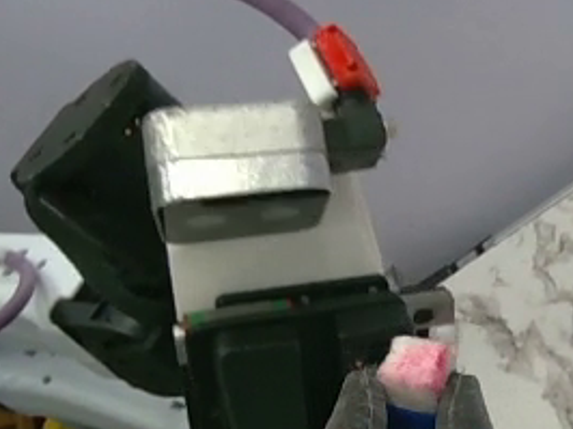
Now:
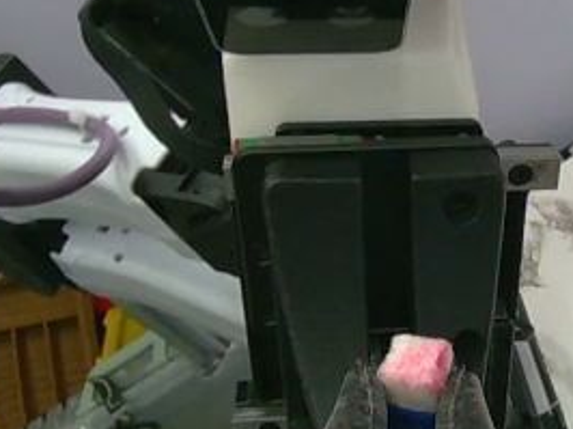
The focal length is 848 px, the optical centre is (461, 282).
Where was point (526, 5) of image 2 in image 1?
[431, 117]
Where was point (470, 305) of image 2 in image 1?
moved
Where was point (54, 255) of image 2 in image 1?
out of view
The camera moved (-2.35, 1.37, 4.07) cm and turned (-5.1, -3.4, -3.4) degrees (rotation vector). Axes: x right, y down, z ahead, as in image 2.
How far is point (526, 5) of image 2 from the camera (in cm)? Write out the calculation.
Same point in image 1: (431, 117)
Lens distortion: small
Without the rotation = (431, 117) rotated by (5.1, 3.4, 3.4) degrees = (494, 37)
Shift in x = 494 - 526 = -32 px
Pixels from centre = 494 - 461 = 33 px
Depth = (focal length * move right - pixels from centre * move ahead) / shift = (848 * (-2.35) - 33 * 4.07) / (-32) = (-1992.8 - 134.31) / (-32) = -2127.11 / (-32) = 66.5 cm
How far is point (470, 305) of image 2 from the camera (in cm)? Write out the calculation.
Same point in image 1: it moved, so can't triangulate
Depth by eye ≈ 19.2 cm
